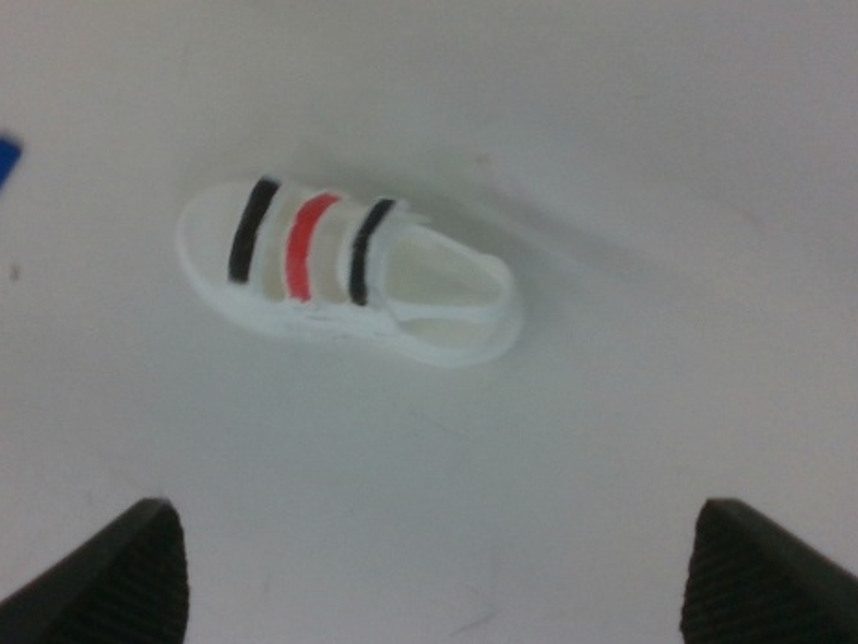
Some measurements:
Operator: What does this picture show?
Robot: A small white shoe with two black straps and one red strap lies on a pale surface, with two dark gripper fingers at the bottom corners.
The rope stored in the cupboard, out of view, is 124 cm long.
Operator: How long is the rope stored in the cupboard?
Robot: The rope is 124 cm long.
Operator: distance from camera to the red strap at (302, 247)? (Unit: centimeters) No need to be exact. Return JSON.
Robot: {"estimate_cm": 28}
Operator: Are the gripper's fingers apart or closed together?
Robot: Apart
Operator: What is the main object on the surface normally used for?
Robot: It is normally worn on a foot to cover and protect it.
